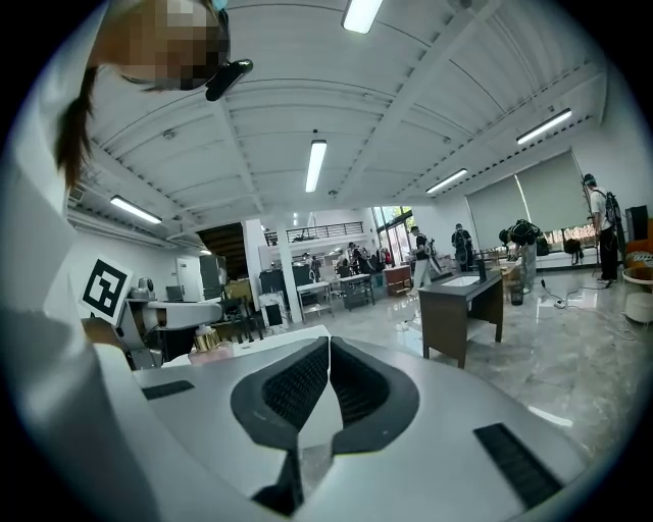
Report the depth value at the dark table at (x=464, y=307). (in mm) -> approx. 844 mm
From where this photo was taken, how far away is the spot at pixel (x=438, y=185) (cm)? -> approx. 303.5 cm
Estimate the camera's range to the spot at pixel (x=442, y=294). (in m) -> approx. 1.032 m
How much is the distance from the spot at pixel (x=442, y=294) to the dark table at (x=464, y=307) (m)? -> approx. 0.208 m
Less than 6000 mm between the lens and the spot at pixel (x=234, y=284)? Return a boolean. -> true
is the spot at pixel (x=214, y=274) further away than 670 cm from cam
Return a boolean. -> false
